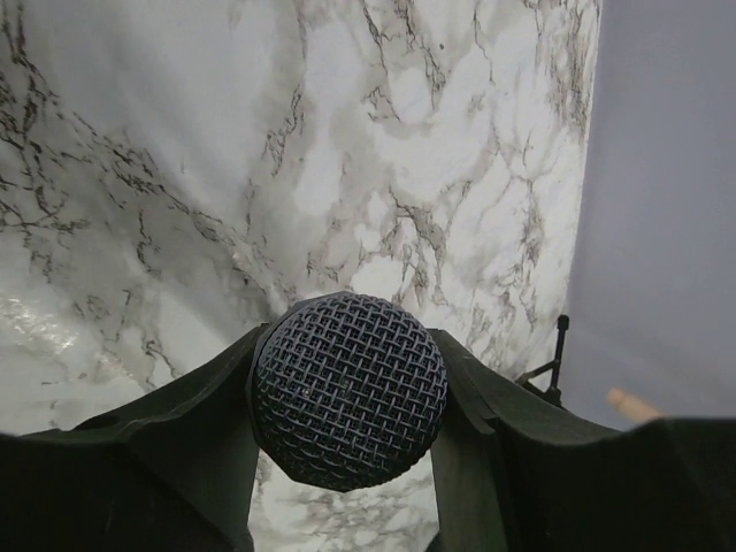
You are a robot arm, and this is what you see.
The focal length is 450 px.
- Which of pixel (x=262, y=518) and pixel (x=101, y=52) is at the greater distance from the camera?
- Probably pixel (x=262, y=518).
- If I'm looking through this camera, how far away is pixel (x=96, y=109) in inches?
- 6.2 inches from the camera.
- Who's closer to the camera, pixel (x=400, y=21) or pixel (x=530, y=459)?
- Pretty sure it's pixel (x=530, y=459).
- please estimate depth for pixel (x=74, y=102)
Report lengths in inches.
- Depth: 6.0 inches.
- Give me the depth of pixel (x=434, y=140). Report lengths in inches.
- The depth is 11.1 inches.
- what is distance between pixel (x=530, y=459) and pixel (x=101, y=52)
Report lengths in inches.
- 6.9 inches
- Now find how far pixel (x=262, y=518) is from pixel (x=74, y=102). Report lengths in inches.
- Estimated: 13.7 inches.
